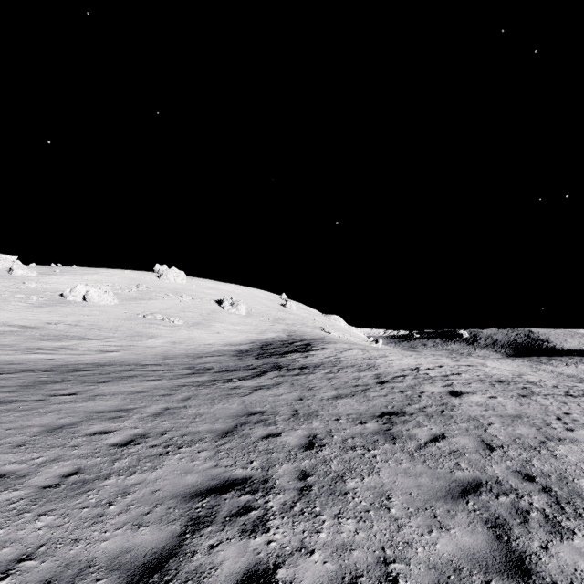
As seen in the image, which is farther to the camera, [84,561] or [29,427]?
[29,427]

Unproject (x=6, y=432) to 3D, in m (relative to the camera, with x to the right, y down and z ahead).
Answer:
(-6.59, 3.26, 6.75)

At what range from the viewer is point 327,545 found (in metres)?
3.62

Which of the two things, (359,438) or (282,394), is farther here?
(282,394)

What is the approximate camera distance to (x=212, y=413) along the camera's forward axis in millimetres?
8891

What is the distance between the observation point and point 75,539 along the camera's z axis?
3611 mm

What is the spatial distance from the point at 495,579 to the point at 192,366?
59.0 ft

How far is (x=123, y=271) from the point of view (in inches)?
2798

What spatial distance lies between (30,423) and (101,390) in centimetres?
405

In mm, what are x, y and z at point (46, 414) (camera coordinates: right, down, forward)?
(-6863, 3425, 8148)

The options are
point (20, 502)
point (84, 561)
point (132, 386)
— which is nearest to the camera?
point (84, 561)

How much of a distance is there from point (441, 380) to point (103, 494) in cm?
1457

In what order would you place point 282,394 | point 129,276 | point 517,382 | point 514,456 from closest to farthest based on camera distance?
point 514,456
point 282,394
point 517,382
point 129,276

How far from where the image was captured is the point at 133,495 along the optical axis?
4.55 metres

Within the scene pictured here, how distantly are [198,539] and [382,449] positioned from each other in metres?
4.29

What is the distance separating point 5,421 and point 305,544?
8457 millimetres

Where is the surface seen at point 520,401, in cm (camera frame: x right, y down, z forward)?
(871, 419, 1113)

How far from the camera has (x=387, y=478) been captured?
526 centimetres

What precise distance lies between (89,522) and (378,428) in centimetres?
639

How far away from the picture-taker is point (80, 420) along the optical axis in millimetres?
7867

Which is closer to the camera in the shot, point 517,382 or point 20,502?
point 20,502

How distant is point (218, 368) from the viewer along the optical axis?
18453 mm

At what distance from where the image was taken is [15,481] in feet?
15.9
